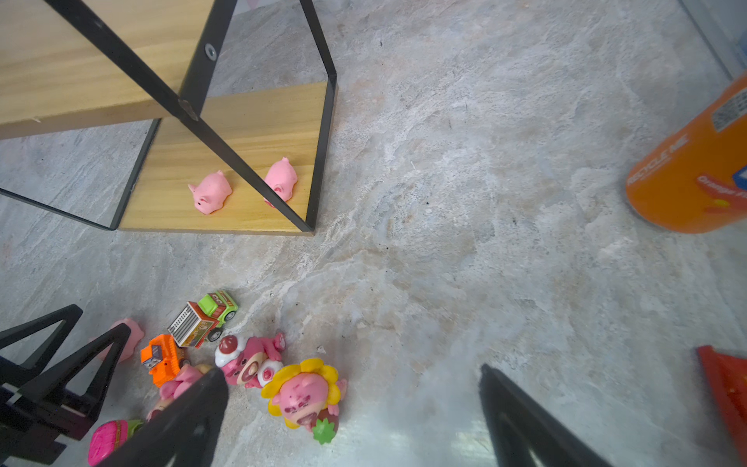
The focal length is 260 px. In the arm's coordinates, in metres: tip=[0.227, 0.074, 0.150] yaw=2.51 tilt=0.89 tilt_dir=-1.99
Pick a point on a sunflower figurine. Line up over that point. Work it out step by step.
Sunflower figurine: at (303, 392)
Going straight down, the gripper lands at: (392, 363)
Error right in the image ≈ -0.057 m
Error up in the image ≈ -0.016 m
Image right, in the arm's axes = (cos(yaw), sin(yaw)) = (cos(2.51), sin(2.51)) = (-0.807, 0.590)
Image up, in the arm's axes = (-sin(yaw), cos(yaw)) = (-0.590, -0.807)
Move = error right × image right + error up × image up = -0.057 × (-0.807, 0.590) + (-0.016) × (-0.590, -0.807) = (0.055, -0.021) m
Goal = tip + move = (0.227, 0.074) + (0.055, -0.021) = (0.282, 0.053) m
Distance to move = √(0.055² + (-0.021)²) = 0.059 m
Already lined up (within 0.02 m)? 0.059 ≥ 0.02, so no
